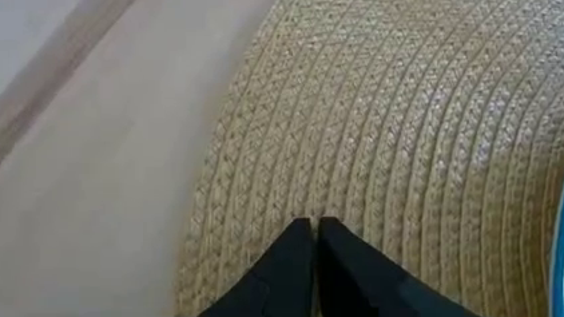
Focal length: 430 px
Tell me how far into the scene the point at (14, 177) sits, measured from the camera. Measure in millimeters. Answer in a sentence. In this image, the depth of the point at (14, 177) is roughly 103 mm.
What's the distance from my viewpoint to the point at (420, 98), in millimeters? Answer in a sentence. Relative to the camera, the point at (420, 98) sits at a depth of 116 mm.
Give me the depth of the point at (279, 8). Measure in millimeters. Answer in a sentence. The point at (279, 8) is at a depth of 119 mm.
Looking at this photo, what's the depth of the point at (344, 221), in millimeters? Answer in a sentence. Judging by eye, the point at (344, 221) is 107 mm from the camera.
Checking: how far is the point at (336, 198) from my camera right now, in millimeters? Answer in a sentence. The depth of the point at (336, 198) is 107 mm.
In this picture, how far from the camera is the point at (374, 68), in millimeters? Answer in a sentence. The distance from the camera to the point at (374, 68) is 117 mm.
the depth at the point at (556, 58), in millimeters? Answer in a sentence. The distance from the camera to the point at (556, 58) is 122 mm.
